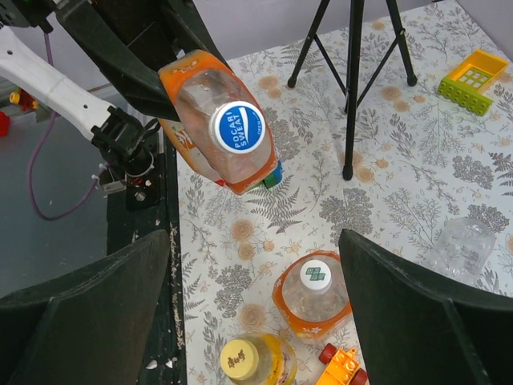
If you cropped rows off the bottom of the photo one at a time, which of the yellow bottle at (257, 358) or the orange bottle at (223, 140) would disappear first? Format: JSON
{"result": "the yellow bottle"}
When the wrist drifts left in the image from above the white cap at (316, 273), is it going toward or away from the orange bottle at (223, 140)? Format: JSON
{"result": "toward"}
